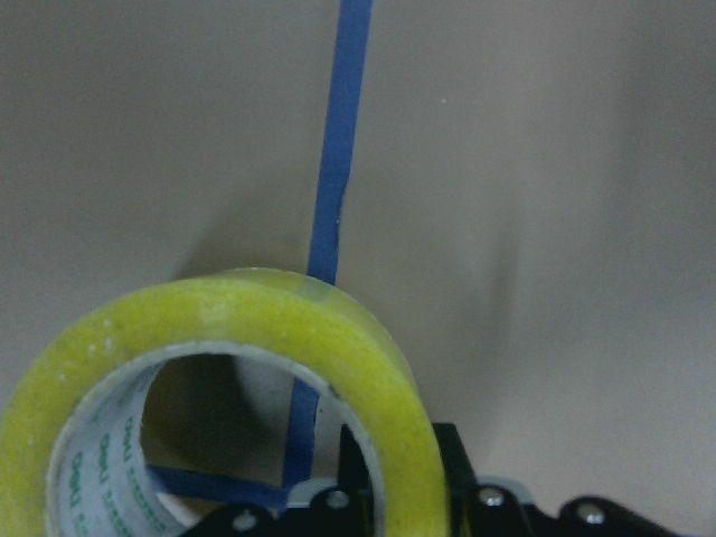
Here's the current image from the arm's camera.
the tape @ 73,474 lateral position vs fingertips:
Left: 9 cm.
